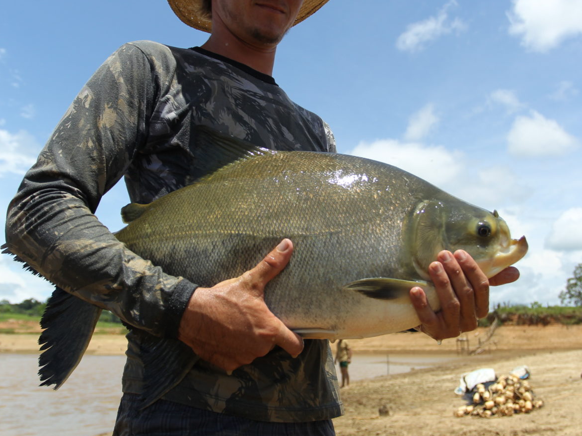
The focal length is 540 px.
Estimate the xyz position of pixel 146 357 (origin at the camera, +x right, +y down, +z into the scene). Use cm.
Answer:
(-45, 43, 169)

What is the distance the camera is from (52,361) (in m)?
1.81

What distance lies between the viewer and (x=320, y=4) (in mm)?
3440

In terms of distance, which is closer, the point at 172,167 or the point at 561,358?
the point at 172,167

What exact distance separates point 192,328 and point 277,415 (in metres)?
0.45

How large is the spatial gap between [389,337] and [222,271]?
5225 cm

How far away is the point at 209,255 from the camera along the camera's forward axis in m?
1.75

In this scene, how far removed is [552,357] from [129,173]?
2432 cm

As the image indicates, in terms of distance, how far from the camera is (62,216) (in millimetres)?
1518

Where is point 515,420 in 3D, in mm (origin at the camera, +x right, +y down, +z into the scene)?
(4379, 3947, 10631)

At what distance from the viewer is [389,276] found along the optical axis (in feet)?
6.01

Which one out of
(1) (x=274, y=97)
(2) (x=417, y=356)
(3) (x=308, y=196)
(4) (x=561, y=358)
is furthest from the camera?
(2) (x=417, y=356)

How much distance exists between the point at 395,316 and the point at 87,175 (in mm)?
1073

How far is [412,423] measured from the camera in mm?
11727

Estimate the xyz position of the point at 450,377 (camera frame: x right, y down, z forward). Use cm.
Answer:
(599, 596, 2037)

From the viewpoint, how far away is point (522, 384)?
12240 mm

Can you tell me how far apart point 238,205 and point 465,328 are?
2.94ft

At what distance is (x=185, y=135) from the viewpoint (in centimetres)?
196

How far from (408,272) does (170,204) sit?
33.7 inches

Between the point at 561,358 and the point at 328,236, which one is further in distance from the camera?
the point at 561,358

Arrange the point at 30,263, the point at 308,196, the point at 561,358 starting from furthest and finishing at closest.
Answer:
1. the point at 561,358
2. the point at 308,196
3. the point at 30,263

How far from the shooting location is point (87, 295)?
1542 mm

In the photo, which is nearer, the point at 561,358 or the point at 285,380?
the point at 285,380
